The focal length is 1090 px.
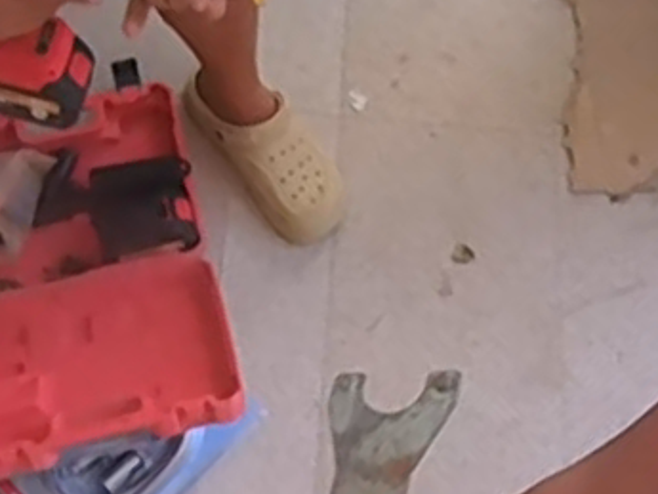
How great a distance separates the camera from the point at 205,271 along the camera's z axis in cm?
130.1

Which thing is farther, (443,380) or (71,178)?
(71,178)

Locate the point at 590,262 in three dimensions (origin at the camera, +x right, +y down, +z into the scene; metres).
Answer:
(0.339, 0.019, 1.437)

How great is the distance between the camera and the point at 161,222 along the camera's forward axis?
1.323 m

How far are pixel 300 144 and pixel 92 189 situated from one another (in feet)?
0.884

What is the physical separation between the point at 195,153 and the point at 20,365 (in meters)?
0.354

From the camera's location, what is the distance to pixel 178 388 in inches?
48.27

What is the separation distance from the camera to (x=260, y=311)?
54.59 inches

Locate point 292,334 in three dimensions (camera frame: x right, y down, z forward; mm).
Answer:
(-46, 110, 1376)

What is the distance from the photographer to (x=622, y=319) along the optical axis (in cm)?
141.0

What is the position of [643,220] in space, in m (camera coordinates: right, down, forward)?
(0.414, -0.036, 1.457)

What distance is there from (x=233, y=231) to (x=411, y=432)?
106.7 cm

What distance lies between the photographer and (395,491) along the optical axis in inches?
13.37

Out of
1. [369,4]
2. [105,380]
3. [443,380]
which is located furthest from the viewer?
[369,4]

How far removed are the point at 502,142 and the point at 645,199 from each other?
0.663 ft

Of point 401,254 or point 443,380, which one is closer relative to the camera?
point 443,380

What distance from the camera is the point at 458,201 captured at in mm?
1462

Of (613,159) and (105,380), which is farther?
(613,159)

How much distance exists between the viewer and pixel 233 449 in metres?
1.304

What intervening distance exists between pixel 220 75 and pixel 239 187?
16.6cm

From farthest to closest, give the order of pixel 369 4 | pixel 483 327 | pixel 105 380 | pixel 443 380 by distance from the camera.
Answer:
pixel 369 4, pixel 483 327, pixel 105 380, pixel 443 380

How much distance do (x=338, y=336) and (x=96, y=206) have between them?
34.4 centimetres

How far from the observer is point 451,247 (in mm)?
1436
